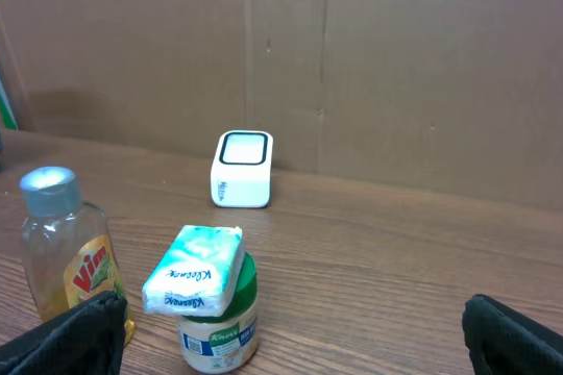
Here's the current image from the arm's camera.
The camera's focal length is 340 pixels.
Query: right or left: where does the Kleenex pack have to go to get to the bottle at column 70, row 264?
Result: left
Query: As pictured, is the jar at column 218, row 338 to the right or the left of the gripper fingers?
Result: left
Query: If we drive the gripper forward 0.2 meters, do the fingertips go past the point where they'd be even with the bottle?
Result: Yes.
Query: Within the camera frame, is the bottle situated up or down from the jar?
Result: up
